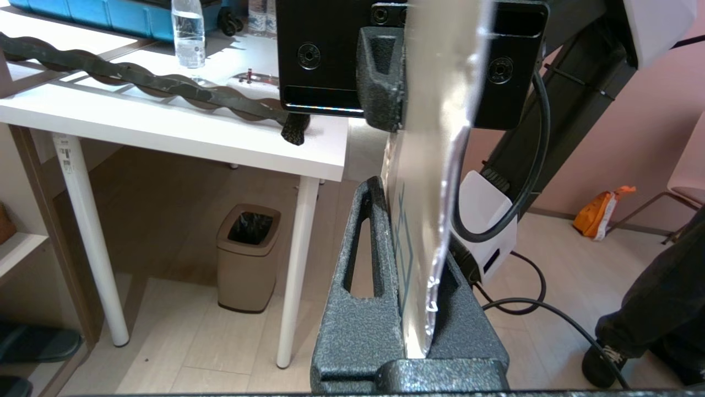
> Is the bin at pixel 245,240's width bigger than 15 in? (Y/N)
N.
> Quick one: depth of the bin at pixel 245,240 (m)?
Approx. 1.105 m.
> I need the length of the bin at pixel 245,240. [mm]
Approx. 347 mm.
